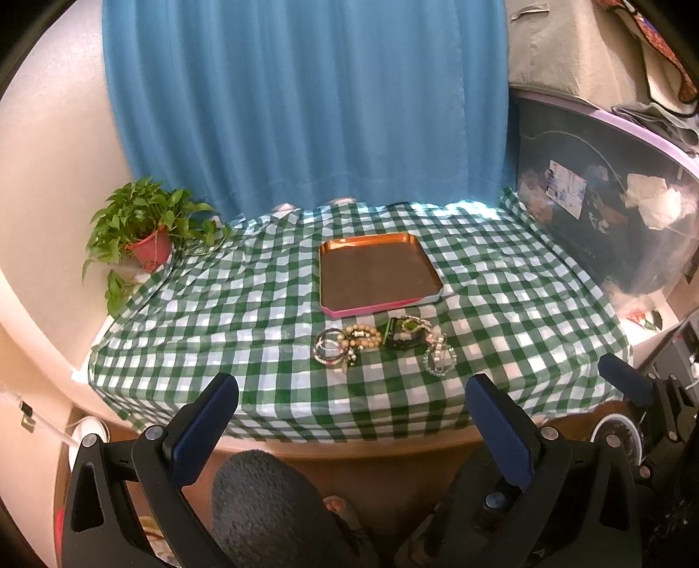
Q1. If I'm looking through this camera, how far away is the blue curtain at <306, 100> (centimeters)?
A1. roughly 59.6 centimeters

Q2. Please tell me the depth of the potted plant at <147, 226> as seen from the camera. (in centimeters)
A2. roughly 60.3 centimeters

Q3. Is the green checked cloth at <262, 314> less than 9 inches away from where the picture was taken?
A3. no

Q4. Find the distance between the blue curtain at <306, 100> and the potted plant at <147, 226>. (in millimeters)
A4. roughly 583 millimeters

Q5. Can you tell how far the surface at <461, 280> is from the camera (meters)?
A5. roughly 0.558 meters

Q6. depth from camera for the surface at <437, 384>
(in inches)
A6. roughly 15.4 inches

